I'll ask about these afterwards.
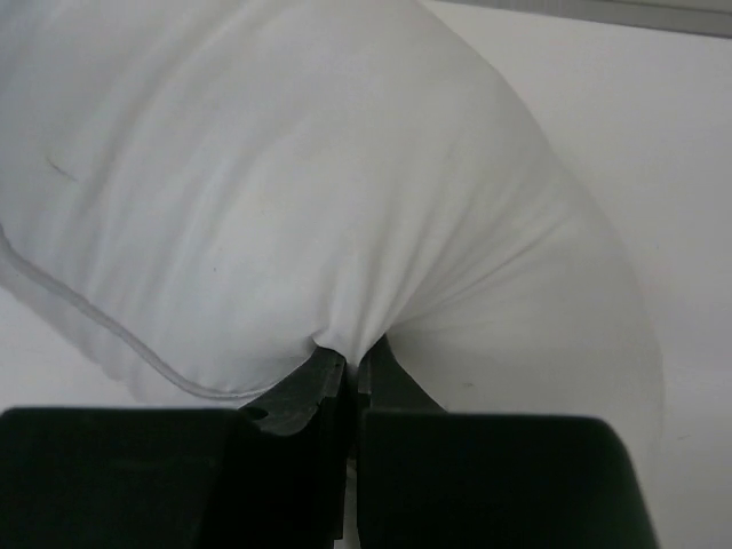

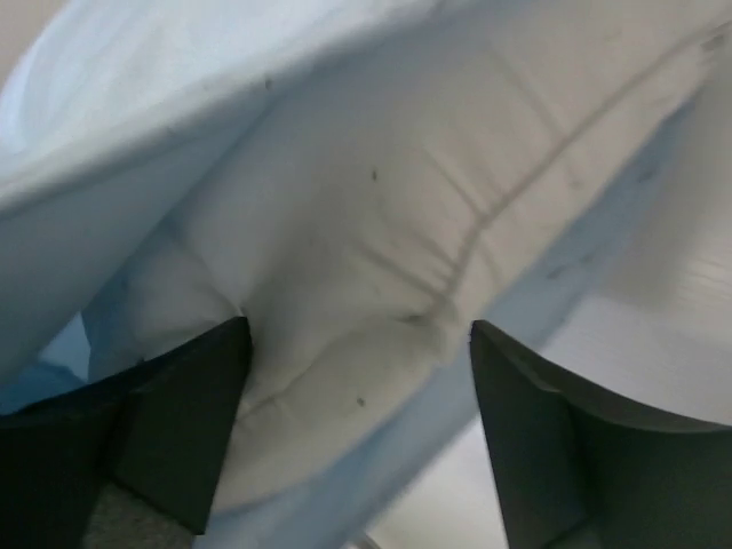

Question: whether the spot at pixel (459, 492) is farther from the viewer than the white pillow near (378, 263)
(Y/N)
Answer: Y

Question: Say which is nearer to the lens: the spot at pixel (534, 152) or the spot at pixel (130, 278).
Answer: the spot at pixel (130, 278)

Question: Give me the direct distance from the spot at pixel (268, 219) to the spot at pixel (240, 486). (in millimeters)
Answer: 78mm

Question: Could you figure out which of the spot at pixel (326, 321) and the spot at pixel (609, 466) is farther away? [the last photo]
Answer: the spot at pixel (326, 321)

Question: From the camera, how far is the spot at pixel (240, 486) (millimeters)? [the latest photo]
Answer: 125mm

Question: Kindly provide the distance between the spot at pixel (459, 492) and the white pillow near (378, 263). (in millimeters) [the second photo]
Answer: 276mm

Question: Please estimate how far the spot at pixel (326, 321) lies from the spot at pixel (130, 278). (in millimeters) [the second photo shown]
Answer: 60mm

